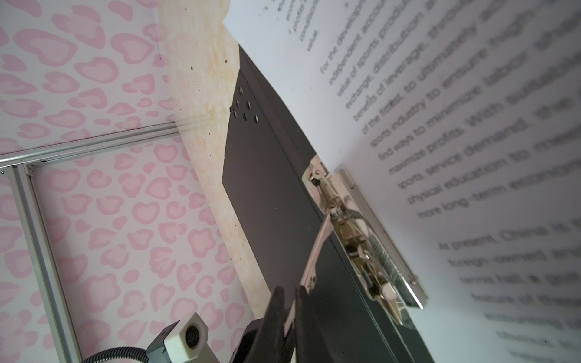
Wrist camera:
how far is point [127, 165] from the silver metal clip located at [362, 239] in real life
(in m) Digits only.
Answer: 0.770
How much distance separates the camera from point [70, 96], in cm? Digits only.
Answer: 46.7
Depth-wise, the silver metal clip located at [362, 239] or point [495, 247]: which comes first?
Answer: point [495, 247]
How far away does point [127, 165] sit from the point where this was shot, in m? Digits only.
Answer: 0.642
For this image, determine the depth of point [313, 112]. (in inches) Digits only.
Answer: 4.2
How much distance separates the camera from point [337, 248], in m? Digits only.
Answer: 0.137
